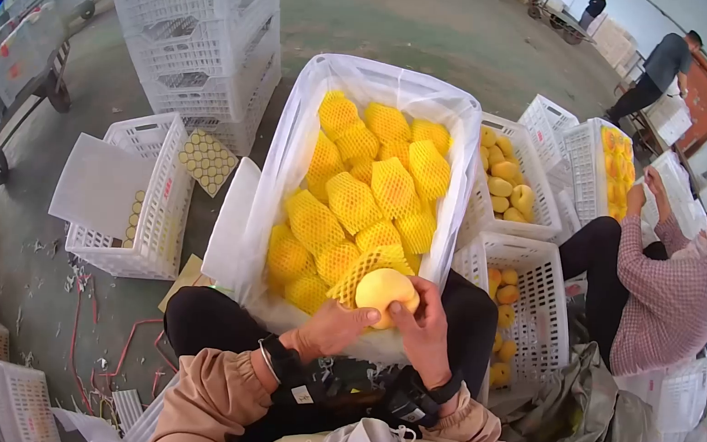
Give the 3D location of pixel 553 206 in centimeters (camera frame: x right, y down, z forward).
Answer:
(66.6, -5.4, 76.4)

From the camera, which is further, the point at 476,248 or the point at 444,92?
the point at 476,248

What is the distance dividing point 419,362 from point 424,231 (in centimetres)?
28.0

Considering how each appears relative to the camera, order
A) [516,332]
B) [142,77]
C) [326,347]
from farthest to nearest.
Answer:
1. [516,332]
2. [142,77]
3. [326,347]

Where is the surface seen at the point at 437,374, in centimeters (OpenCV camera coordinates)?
(10.3, 18.9, 29.8)

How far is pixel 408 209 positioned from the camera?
21.02 inches

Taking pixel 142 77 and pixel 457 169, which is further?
pixel 142 77

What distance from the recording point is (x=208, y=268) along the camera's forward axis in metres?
0.435

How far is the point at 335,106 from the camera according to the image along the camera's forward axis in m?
0.582

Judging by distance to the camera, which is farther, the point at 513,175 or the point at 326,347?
the point at 513,175

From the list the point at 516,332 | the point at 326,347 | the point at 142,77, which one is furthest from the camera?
the point at 516,332

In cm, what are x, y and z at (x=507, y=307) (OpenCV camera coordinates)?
(51.3, 28.8, 80.0)

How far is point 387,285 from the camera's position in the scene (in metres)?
0.325

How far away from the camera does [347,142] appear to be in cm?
58.2

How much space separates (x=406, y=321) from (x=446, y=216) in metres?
0.257

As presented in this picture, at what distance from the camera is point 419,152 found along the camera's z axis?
0.540 metres

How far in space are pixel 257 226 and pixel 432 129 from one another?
1.364 ft

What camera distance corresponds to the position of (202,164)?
0.800 meters

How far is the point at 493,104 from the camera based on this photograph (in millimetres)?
1453

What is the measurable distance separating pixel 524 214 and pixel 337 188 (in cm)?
67.7

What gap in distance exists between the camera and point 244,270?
45.6 cm

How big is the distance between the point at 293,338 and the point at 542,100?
1474 mm

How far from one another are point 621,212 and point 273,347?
112.6 cm
